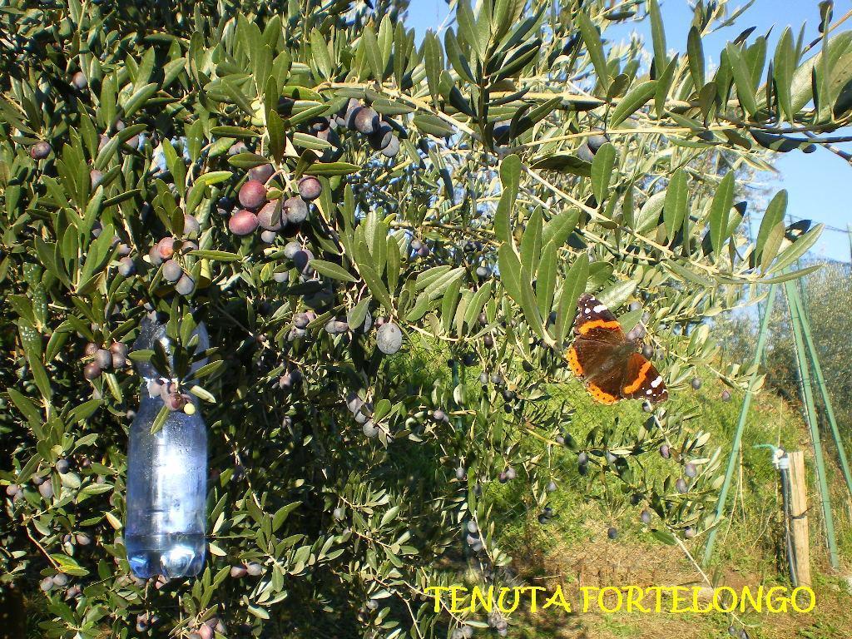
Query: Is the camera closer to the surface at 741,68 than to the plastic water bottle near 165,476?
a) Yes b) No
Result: a) Yes
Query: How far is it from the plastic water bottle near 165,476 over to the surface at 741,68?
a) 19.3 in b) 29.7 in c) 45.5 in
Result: b) 29.7 in
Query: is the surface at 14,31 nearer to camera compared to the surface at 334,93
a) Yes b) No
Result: b) No
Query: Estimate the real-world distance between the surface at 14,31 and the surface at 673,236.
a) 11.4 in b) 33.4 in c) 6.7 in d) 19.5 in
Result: b) 33.4 in
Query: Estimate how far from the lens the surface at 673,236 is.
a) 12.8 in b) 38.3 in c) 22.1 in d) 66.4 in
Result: b) 38.3 in
